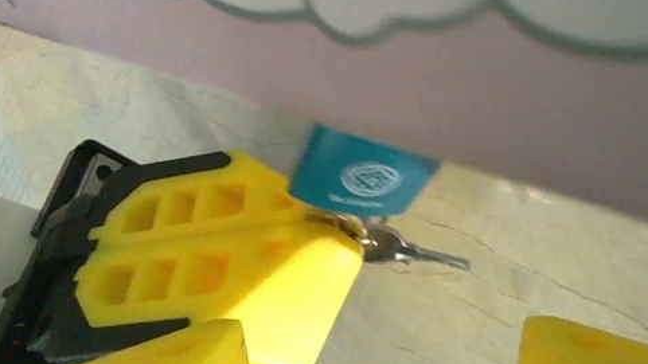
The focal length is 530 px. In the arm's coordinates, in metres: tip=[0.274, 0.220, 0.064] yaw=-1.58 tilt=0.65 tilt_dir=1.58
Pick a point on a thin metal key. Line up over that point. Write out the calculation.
Thin metal key: at (389, 246)
Where the gripper would land: (512, 207)
Error right in the picture ≈ -0.018 m
Error up in the picture ≈ -0.003 m
Picture right, in the arm's axes = (cos(yaw), sin(yaw)) = (cos(-1.58), sin(-1.58)) = (-0.009, -1.000)
Picture up, in the arm's axes = (-sin(yaw), cos(yaw)) = (1.000, -0.009)
Move = error right × picture right + error up × picture up = -0.018 × (-0.009, -1.000) + (-0.003) × (1.000, -0.009) = (-0.003, 0.018) m
Goal = tip + move = (0.274, 0.220) + (-0.003, 0.018) = (0.271, 0.238) m
Distance to move = √((-0.003)² + 0.018²) = 0.018 m
Lined up before moving (within 0.02 m)? 0.018 < 0.02, so yes
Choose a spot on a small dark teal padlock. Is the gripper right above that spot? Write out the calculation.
Small dark teal padlock: at (350, 175)
Where the gripper would land: (512, 207)
Error right in the picture ≈ -0.012 m
Error up in the picture ≈ 0.026 m
Picture right, in the arm's axes = (cos(yaw), sin(yaw)) = (cos(-1.58), sin(-1.58)) = (-0.009, -1.000)
Picture up, in the arm's axes = (-sin(yaw), cos(yaw)) = (1.000, -0.009)
Move = error right × picture right + error up × picture up = -0.012 × (-0.009, -1.000) + 0.026 × (1.000, -0.009) = (0.026, 0.012) m
Goal = tip + move = (0.274, 0.220) + (0.026, 0.012) = (0.300, 0.232) m
Distance to move = √(0.026² + 0.012²) = 0.029 m
Lined up (within 0.02 m)? 0.029 ≥ 0.02, so no
